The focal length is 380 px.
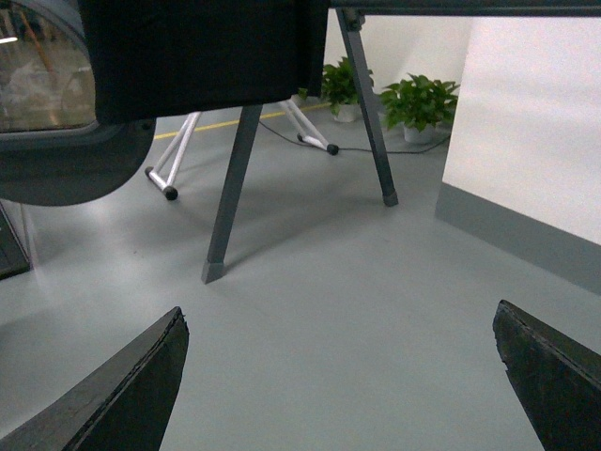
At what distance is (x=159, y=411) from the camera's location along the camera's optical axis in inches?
3.33

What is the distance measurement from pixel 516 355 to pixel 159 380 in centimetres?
8.4

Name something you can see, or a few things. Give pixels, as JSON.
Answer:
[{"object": "white-legged stand", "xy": [179, 155]}]

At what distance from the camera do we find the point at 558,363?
77 millimetres

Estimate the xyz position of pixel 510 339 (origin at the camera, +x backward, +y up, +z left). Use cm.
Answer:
(-9.2, -2.7, -5.2)

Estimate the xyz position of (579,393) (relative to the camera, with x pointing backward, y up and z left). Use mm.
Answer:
(-73, -32, -55)

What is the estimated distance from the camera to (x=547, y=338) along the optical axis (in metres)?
0.08

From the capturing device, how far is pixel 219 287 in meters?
0.93

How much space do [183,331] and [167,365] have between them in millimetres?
12

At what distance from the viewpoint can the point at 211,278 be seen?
948 mm

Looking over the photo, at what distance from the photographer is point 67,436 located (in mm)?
60

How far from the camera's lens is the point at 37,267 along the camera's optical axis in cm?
102.3

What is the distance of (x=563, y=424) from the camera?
0.254 feet
